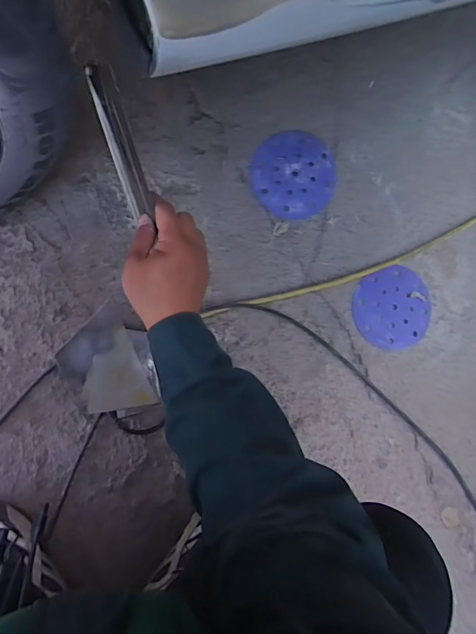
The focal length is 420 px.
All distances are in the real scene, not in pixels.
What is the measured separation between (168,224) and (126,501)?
482 mm

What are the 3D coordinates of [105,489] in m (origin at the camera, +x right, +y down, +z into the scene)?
(-0.213, 0.276, 0.677)

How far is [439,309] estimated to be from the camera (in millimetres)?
741

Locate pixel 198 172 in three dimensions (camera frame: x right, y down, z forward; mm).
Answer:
(-65, -237, 692)

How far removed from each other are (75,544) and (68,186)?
1.867 ft

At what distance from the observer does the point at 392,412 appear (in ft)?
2.388

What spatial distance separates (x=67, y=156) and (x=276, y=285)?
400 mm

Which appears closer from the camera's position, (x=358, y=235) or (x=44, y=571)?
(x=44, y=571)

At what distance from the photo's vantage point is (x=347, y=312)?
2.370 ft

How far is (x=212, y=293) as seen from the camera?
70.8 centimetres

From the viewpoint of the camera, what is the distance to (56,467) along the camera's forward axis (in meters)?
0.666

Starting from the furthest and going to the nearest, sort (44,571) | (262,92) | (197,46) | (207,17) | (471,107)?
(471,107)
(262,92)
(44,571)
(197,46)
(207,17)

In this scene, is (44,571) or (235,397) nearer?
(235,397)

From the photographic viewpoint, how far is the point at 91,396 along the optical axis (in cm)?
63.8

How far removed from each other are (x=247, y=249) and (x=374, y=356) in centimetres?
28.4

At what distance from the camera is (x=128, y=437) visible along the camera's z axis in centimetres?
68.4

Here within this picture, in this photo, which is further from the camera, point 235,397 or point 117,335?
point 117,335

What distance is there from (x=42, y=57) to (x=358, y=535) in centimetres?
47.0

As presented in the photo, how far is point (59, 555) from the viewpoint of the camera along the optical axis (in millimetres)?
657

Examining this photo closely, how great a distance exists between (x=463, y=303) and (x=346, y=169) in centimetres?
32.2

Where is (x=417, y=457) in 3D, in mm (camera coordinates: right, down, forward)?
(312, 244, 736)

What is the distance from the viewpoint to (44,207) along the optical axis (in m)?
0.672

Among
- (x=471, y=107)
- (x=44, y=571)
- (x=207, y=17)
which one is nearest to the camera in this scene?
(x=207, y=17)
